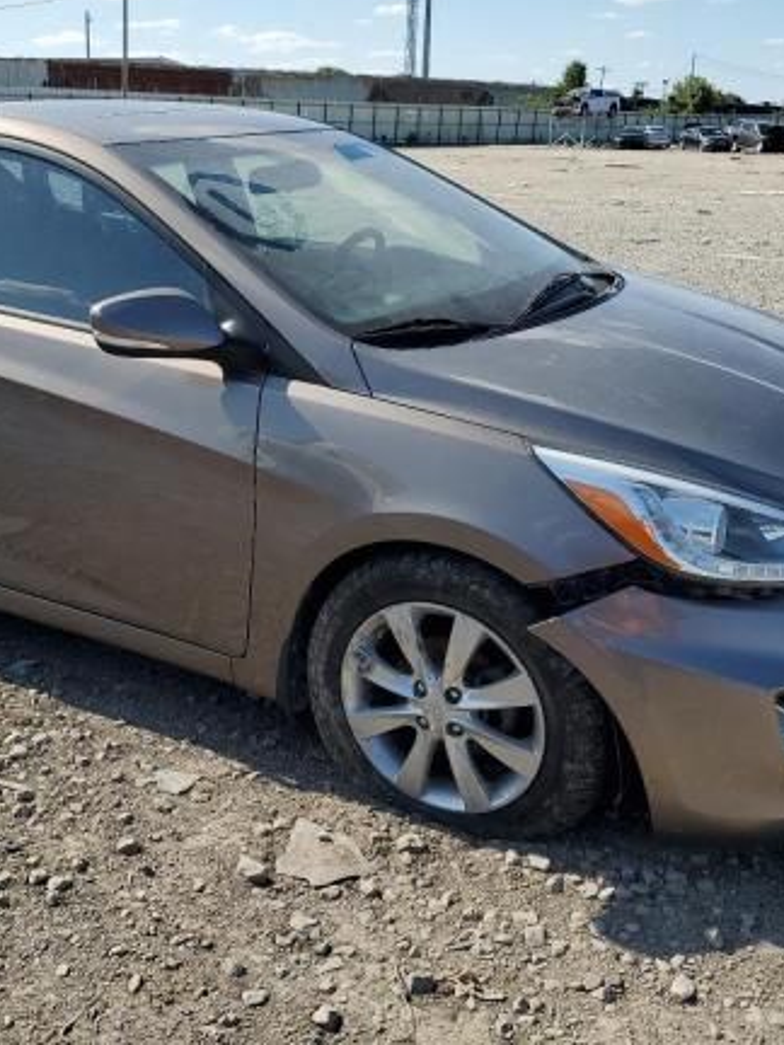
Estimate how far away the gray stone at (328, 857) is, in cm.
296.0
